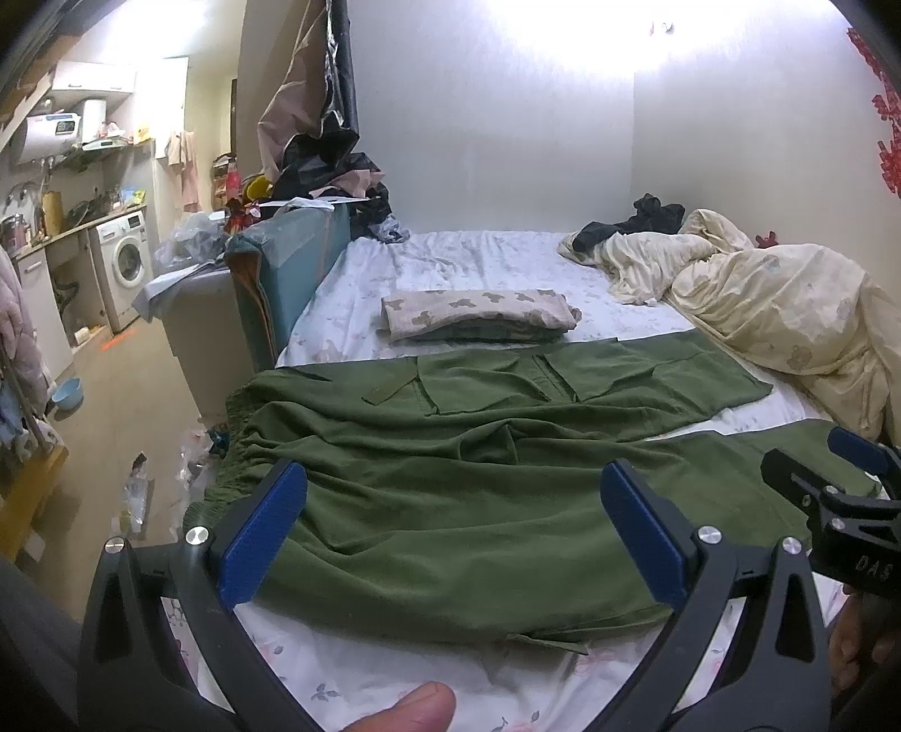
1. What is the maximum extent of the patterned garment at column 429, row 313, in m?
0.365 metres
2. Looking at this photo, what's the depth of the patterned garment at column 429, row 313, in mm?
591 millimetres
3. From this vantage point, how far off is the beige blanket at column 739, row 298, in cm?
59.8 centimetres
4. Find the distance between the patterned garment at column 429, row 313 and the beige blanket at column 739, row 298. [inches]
28.2 inches
